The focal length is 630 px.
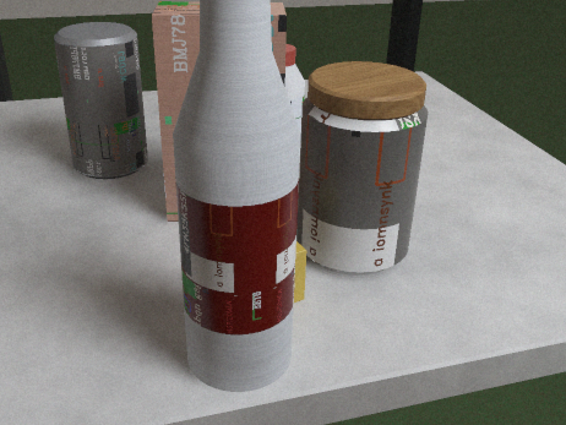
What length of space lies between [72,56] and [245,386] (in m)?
0.301

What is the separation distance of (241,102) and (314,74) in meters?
0.150

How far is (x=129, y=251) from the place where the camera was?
1.490 ft

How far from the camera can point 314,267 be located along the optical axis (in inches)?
17.43

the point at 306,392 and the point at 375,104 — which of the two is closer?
the point at 306,392

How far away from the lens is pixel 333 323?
391 mm

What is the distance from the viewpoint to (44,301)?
40.3 cm

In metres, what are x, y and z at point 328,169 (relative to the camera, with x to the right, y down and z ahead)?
(0.029, -0.027, 0.398)

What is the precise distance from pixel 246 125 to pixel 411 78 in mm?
171

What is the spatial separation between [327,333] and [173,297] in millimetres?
103

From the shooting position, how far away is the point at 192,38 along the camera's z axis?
0.420 m

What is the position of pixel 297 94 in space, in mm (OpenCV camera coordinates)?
(13, -105, 564)

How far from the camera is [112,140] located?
529 mm

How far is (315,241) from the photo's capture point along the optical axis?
43.1cm

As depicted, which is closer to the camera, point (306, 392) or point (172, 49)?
point (306, 392)

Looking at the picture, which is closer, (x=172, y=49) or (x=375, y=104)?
(x=375, y=104)

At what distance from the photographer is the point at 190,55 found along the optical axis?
42.6 centimetres
